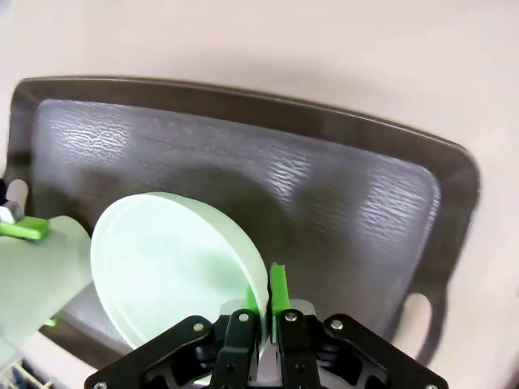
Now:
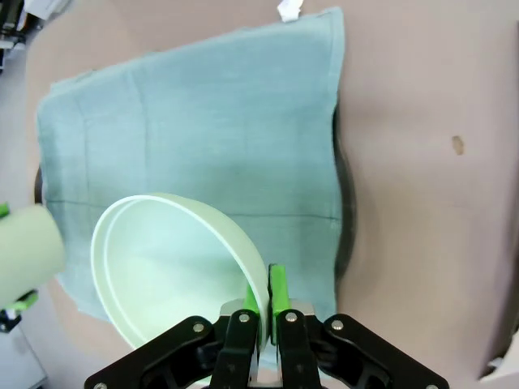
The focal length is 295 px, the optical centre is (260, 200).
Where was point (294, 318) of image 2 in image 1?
on the gripper
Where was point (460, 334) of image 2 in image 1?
out of view
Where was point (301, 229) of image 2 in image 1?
hidden
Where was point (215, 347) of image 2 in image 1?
on the gripper
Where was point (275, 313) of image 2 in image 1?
on the gripper
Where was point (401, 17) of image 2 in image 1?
out of view
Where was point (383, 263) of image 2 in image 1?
hidden
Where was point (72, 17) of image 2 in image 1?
out of view
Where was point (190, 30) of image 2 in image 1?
[281, 53]
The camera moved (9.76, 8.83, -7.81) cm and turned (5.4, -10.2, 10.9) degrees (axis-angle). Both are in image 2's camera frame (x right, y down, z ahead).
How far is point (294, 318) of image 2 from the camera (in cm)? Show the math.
Match in image 1: it moves with the camera, so can't triangulate
Depth ≈ 10.4 cm
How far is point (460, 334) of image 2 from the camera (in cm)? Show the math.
Match in image 1: out of view, so can't triangulate
Depth ≈ 22.1 cm
